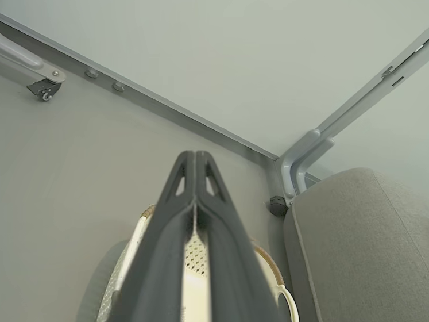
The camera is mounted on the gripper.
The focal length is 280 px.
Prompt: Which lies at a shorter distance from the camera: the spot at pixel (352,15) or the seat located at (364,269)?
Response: seat located at (364,269)

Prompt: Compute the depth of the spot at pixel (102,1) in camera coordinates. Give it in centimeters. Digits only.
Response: 60.4

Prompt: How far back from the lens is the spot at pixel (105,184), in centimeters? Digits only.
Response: 59.5

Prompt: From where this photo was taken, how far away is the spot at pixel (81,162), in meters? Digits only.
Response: 0.592

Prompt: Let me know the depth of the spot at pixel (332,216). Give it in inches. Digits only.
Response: 25.5

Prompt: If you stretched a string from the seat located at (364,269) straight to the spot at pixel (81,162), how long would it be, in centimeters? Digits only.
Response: 59.4

